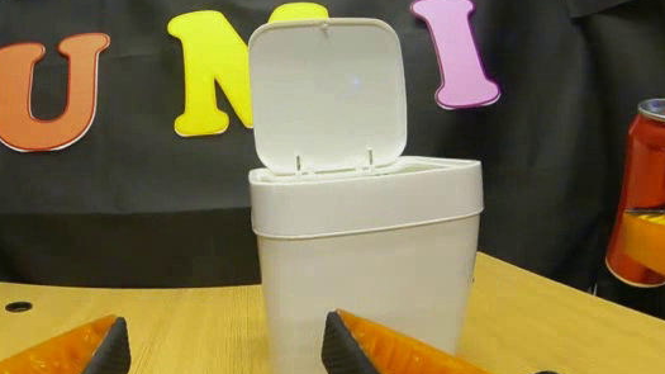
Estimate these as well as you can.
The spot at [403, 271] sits 31.2 cm from the camera.
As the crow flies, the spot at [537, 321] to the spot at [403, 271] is 40.8 cm.
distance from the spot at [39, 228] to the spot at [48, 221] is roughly 2.9 cm
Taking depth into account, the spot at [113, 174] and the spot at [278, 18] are 50.6 cm apart.
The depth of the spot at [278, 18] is 78.8 cm.
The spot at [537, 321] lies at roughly 55.7 cm from the camera.
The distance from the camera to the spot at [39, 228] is 66.1 cm.
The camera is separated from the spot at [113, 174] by 70.7 cm.
